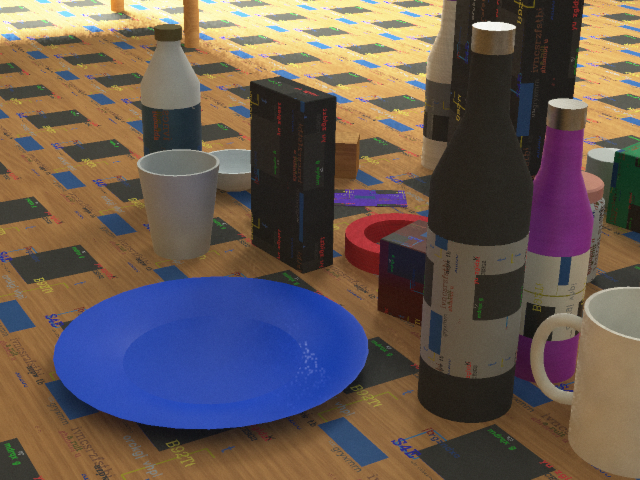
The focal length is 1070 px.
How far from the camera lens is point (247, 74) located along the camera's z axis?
180.4 cm

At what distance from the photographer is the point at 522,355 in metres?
0.886

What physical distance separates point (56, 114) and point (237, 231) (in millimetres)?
526

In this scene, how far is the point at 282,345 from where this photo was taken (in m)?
0.932

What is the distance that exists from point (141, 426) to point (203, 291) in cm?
21.2

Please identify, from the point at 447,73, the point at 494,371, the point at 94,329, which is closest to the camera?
the point at 494,371

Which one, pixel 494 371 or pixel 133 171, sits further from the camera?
pixel 133 171

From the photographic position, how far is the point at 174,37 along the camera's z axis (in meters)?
1.159

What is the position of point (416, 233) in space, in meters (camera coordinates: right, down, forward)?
(0.089, -0.006, 0.988)

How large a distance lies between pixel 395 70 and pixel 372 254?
32.86 inches

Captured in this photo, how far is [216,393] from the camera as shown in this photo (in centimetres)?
85.7

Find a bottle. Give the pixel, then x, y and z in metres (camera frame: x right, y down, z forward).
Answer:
(476, 247), at (0.113, 0.005, 0.773)

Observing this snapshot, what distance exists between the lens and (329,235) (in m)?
1.081

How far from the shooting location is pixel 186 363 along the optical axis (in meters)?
0.901

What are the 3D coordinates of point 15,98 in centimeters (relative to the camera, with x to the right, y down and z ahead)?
(-46.9, -21.8, 164.8)

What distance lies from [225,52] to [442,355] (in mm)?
1238

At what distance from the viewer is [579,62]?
1.919 metres

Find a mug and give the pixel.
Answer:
[601,379]

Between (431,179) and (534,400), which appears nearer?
(431,179)
